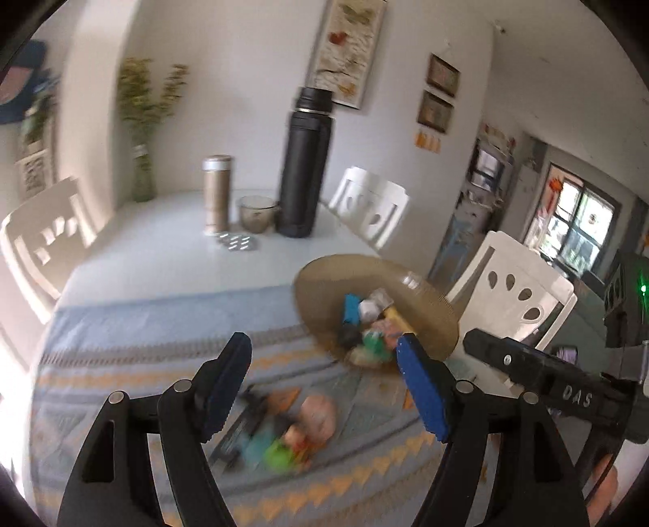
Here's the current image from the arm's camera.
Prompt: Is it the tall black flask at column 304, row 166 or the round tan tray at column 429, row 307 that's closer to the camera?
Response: The round tan tray.

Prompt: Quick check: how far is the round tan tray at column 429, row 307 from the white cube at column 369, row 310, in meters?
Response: Approx. 0.114 meters.

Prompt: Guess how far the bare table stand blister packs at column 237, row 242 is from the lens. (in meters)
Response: Approx. 0.575 meters.

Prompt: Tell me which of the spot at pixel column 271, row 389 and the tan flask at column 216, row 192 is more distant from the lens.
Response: The tan flask at column 216, row 192.

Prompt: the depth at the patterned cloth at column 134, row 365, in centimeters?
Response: Approx. 24.9 centimeters.

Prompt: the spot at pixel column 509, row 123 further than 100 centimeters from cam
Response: Yes.

